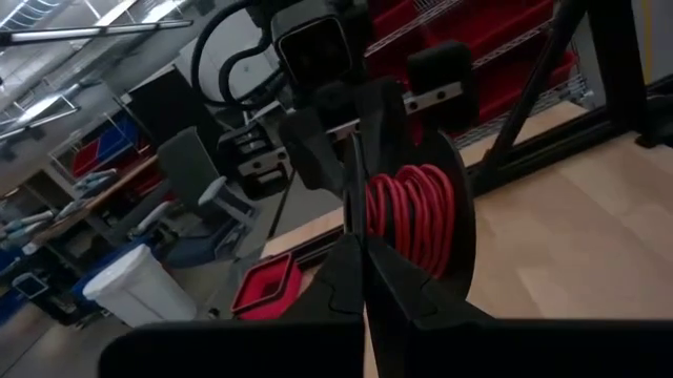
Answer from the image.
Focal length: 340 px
Query: Please determine how far apart the surface at (643, 308) and the surface at (288, 130) are. Roughly is fine.
Result: 36 cm
Query: How far off is the surface at (495, 56) from the surface at (589, 190)? Roughly is fine.
Result: 147 cm
Query: What depth would a depth sensor at the camera report for the surface at (288, 130)? Roughly is fine.
Result: 22 cm
Query: From the camera, how far is the surface at (495, 56)? Roughly is fine.
Result: 169 cm
Query: Along the viewing direction, how far away is the surface at (589, 190)? Roughly is fine.
Result: 46 cm
